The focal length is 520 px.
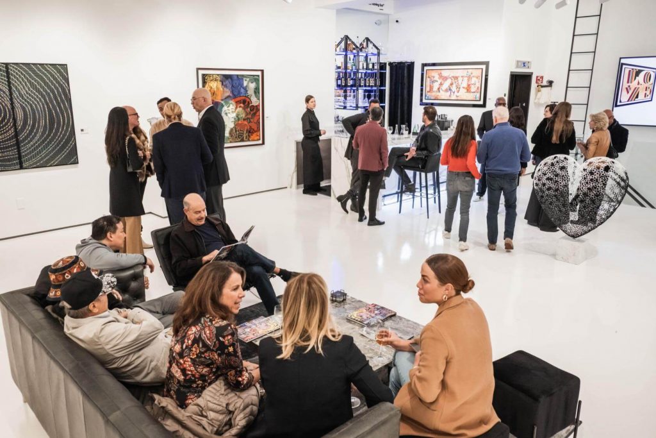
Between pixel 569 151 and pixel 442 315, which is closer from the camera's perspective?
pixel 442 315

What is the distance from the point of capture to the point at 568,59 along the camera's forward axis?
10984mm

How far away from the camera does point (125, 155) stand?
5066 millimetres

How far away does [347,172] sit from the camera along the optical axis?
8164mm

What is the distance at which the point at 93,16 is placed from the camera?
6.73 m

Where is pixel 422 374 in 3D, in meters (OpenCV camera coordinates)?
(0.39, 0.64, 2.14)

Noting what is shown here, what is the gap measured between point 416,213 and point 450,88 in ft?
13.9

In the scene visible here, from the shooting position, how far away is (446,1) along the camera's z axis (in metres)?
10.6

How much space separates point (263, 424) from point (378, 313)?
117 cm

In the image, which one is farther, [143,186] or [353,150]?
[353,150]

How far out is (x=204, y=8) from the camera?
308 inches

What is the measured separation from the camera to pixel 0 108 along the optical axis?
6.19 metres

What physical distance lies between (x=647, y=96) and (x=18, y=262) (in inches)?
417

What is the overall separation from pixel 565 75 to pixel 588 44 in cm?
73

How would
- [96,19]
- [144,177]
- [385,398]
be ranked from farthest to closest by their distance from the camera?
[96,19], [144,177], [385,398]

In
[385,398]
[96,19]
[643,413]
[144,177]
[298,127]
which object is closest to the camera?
[385,398]

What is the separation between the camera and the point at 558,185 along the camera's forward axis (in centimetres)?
579

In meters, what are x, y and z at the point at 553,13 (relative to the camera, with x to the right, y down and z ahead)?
(4.72, -4.30, 10.96)

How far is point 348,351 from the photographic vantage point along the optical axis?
209 centimetres

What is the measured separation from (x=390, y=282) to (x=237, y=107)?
4589 mm

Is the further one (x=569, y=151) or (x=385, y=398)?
(x=569, y=151)

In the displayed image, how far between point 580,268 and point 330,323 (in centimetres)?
452

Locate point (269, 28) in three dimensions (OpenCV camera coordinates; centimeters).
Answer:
(-97, -315, 870)
